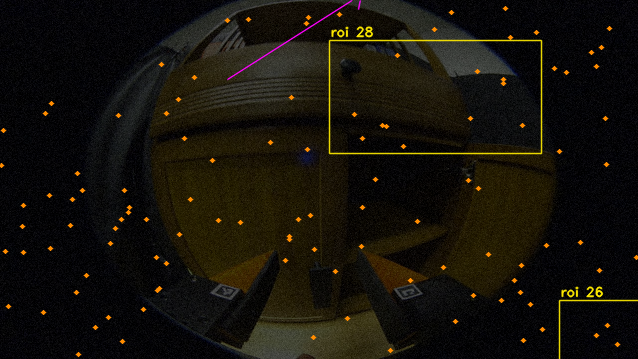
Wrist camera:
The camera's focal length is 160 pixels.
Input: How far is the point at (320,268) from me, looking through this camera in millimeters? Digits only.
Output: 179
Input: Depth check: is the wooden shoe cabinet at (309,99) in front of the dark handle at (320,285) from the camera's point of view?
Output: yes
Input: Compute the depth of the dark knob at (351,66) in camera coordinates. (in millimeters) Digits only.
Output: 134
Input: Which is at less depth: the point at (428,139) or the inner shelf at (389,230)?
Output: point at (428,139)
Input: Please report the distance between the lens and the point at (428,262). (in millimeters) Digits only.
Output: 293
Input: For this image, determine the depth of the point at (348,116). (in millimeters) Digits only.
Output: 161
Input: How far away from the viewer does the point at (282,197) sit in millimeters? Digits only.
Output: 166
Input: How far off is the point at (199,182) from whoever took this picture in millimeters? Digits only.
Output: 146
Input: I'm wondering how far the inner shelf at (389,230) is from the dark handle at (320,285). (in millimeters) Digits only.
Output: 188
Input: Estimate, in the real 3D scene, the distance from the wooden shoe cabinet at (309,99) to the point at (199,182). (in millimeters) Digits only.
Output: 160
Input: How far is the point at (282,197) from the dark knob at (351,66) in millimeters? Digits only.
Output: 187
